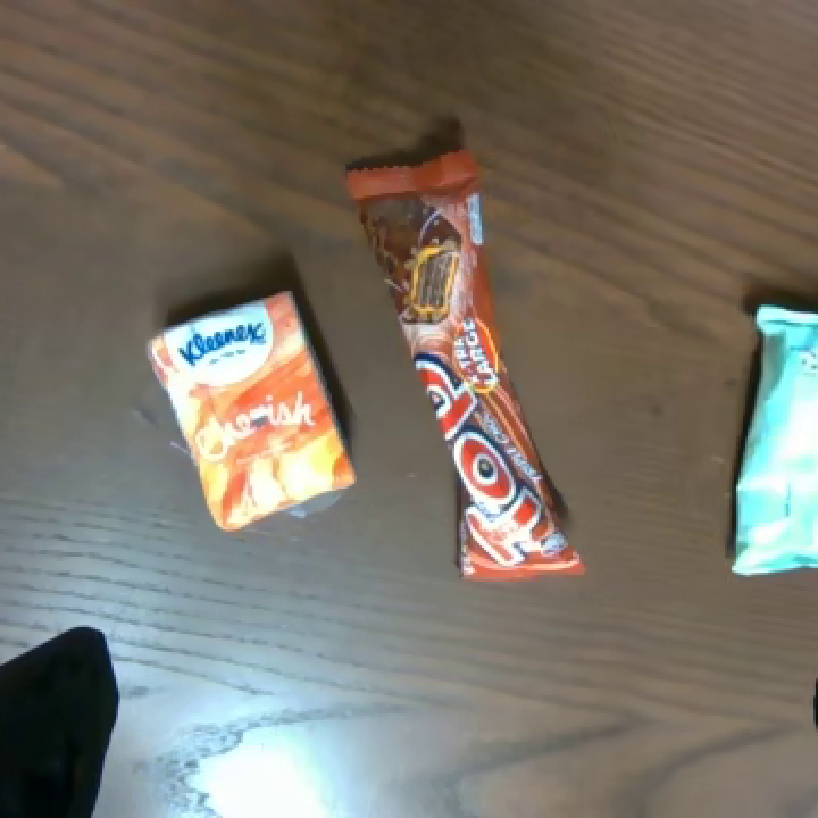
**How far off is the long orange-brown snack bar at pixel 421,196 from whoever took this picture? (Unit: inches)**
The long orange-brown snack bar at pixel 421,196 sits about 10.9in away.

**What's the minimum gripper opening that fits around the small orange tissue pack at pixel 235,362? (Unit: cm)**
Roughly 5.1cm.

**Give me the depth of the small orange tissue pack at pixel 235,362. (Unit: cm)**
I'd say 25.6cm.

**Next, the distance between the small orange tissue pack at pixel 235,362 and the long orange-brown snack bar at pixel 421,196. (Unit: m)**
approx 0.093m

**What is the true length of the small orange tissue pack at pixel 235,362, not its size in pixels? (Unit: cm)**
About 7.2cm, I think.

